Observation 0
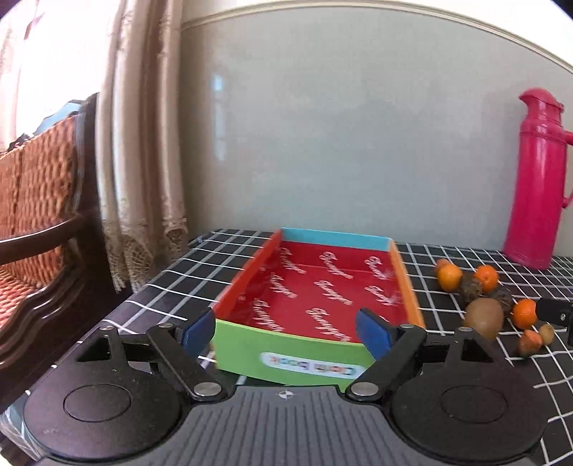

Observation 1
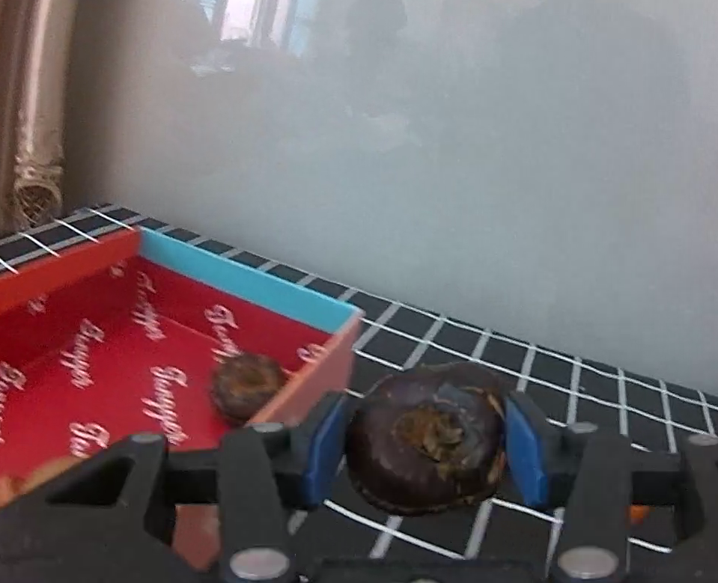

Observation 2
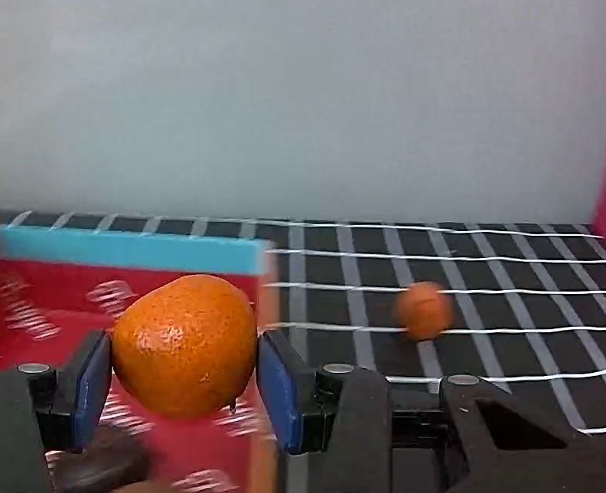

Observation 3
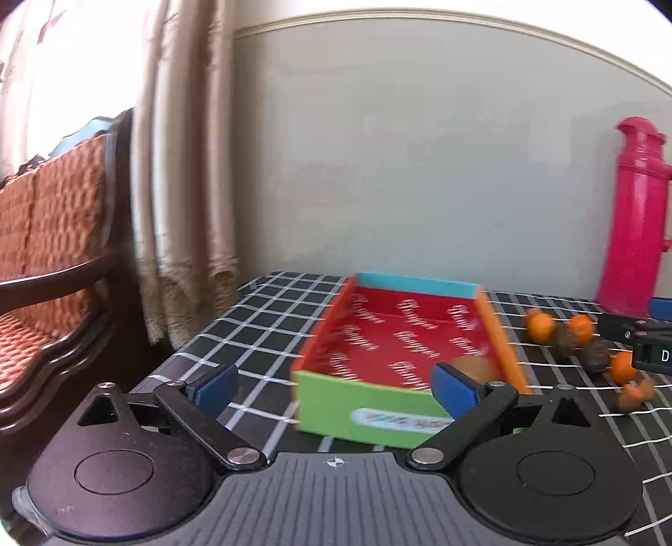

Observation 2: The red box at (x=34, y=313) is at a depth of 32.6 cm.
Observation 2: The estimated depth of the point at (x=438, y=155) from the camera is 50.4 cm.
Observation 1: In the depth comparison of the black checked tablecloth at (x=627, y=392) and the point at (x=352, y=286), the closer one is the black checked tablecloth at (x=627, y=392).
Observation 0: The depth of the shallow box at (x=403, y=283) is 26.8 cm.
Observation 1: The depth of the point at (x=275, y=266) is 49.6 cm.
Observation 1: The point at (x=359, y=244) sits 51.5 cm from the camera.
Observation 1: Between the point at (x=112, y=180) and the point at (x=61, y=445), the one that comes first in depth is the point at (x=61, y=445).
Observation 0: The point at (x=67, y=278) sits 51.4 cm from the camera.
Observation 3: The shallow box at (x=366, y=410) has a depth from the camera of 19.9 cm.
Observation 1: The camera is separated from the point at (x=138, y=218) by 53.0 cm.
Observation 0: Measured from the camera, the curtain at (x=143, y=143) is 49.7 cm away.
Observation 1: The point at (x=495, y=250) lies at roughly 47.1 cm from the camera.
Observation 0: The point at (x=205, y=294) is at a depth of 33.5 cm.
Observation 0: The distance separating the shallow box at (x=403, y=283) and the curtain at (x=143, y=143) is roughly 56.5 cm.
